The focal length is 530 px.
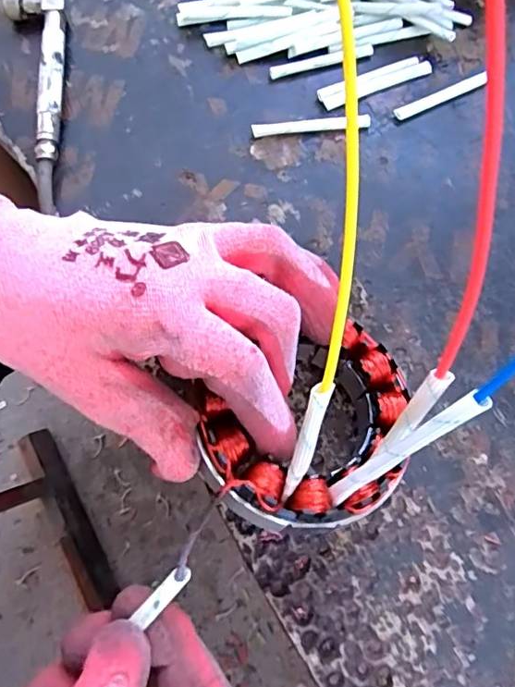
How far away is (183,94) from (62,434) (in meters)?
0.65

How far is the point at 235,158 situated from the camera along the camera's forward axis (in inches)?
10.78

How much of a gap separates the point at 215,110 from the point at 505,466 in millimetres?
230

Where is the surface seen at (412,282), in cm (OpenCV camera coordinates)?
(7.9, -3.3, 26.5)

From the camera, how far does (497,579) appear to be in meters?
0.24

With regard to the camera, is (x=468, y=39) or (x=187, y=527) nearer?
(x=468, y=39)

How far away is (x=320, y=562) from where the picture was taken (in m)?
0.24

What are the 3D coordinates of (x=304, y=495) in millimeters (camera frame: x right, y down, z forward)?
(17, 51, 196)

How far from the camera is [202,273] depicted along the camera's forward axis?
0.599ft

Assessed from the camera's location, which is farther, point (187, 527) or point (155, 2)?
point (187, 527)

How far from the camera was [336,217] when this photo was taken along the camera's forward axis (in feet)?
0.88

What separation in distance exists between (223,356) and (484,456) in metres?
0.14

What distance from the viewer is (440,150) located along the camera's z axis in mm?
277

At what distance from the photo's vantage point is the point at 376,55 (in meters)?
0.28

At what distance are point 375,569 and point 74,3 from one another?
0.33 metres

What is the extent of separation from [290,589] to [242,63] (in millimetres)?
264

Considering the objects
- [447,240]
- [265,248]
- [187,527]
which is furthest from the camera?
[187,527]

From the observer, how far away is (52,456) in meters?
0.79

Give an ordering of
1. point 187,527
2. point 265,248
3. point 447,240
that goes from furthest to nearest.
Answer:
1. point 187,527
2. point 447,240
3. point 265,248

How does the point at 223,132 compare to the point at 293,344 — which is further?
the point at 223,132

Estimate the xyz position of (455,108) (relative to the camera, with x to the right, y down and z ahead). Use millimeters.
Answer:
(111, -134, 280)

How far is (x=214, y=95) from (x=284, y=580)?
9.50 inches

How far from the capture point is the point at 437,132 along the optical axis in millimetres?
278
